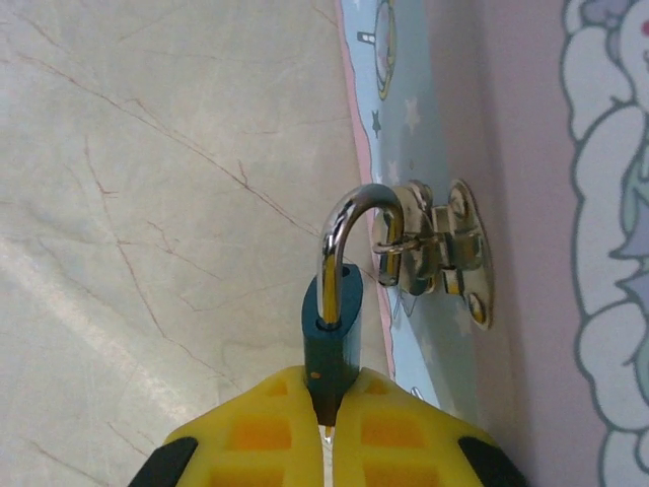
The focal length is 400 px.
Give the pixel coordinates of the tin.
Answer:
(401,122)

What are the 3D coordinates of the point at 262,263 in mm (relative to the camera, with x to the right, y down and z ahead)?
(-17, 6, 120)

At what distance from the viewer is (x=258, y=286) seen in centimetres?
12.0

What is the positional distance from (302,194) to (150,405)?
7.9 centimetres

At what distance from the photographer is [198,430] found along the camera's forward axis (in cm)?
6.7

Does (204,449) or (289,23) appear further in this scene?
(289,23)

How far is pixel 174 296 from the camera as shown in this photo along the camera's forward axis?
117 mm

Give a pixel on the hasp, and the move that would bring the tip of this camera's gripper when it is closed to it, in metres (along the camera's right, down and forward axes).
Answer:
(446,254), offset (0.020, -0.033, -0.024)

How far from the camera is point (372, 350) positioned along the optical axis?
12.8 cm

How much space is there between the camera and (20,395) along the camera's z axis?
11.4cm

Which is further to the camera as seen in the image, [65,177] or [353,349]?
[65,177]

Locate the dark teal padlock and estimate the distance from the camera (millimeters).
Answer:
[332,334], 74 millimeters

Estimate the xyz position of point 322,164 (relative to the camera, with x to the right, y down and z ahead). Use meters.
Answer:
(0.001, -0.024, 0.119)

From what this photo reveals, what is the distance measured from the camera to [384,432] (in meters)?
0.070

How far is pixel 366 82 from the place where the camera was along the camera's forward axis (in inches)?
4.02

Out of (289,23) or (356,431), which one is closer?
(356,431)

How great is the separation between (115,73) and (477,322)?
0.110 metres

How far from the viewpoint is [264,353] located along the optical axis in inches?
4.85

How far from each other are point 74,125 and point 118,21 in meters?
0.030

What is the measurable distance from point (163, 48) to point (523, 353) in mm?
113
